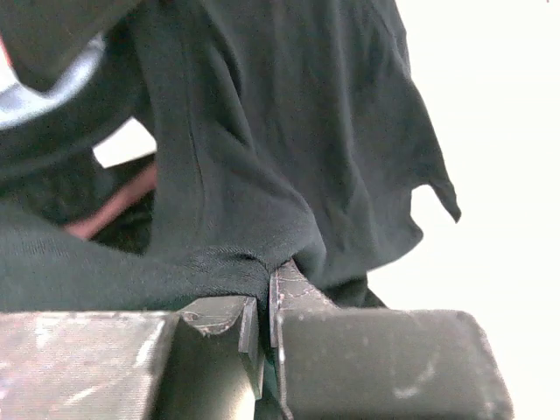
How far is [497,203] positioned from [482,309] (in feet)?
0.442

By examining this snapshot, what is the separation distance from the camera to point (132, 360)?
0.032 m

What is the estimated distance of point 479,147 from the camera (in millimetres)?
459

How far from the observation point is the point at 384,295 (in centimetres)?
41.0

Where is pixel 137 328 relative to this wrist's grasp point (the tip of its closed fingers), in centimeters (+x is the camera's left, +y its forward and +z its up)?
(0.8, -11.6, 0.5)

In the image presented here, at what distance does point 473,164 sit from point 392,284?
198 millimetres

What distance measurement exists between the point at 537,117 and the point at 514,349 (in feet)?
1.003

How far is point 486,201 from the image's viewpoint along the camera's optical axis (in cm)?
42.3

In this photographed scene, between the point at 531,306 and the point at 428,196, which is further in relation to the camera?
the point at 428,196

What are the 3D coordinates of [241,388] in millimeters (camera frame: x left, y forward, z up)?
(9, 75, -38)

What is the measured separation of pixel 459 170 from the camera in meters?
0.454

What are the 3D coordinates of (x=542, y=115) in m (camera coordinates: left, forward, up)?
(-0.347, 0.452, 0.133)

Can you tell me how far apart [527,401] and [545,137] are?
1.039ft

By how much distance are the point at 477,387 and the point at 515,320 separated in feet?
1.348

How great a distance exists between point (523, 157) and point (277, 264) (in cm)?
45.2

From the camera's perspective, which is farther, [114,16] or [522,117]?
[522,117]

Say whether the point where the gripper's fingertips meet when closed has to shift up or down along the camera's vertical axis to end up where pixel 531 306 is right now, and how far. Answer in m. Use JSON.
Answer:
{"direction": "down", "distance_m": 0.081}

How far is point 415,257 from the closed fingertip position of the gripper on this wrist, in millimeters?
321

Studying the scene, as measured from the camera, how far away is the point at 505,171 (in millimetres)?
434

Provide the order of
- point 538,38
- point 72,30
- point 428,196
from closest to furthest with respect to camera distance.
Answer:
point 72,30
point 428,196
point 538,38

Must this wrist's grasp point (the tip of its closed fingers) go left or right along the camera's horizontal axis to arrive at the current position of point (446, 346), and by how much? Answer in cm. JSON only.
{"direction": "right", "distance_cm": 2.1}

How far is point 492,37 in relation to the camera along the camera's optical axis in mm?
531

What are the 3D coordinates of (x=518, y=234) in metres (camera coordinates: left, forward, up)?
(-0.275, 0.394, -0.022)

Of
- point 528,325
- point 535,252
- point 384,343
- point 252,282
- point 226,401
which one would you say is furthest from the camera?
point 535,252

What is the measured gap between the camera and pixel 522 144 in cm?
44.2

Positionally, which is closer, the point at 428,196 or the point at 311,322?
the point at 311,322

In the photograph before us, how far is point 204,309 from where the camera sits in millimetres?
80
